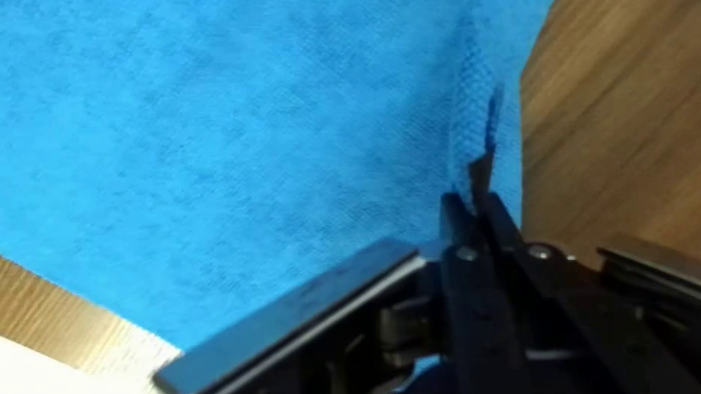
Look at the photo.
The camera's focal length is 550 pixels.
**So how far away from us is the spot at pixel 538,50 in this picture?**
20.2 centimeters

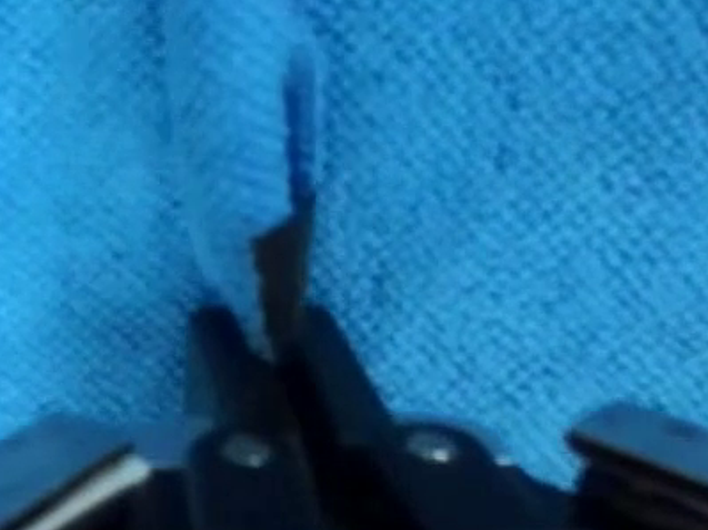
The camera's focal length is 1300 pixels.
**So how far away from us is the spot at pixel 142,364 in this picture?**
17.3 centimeters

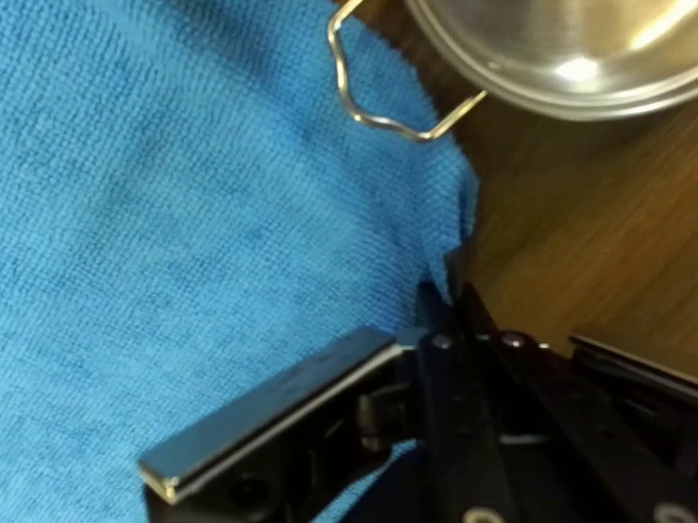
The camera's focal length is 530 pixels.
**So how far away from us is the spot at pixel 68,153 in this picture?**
15.5 centimeters

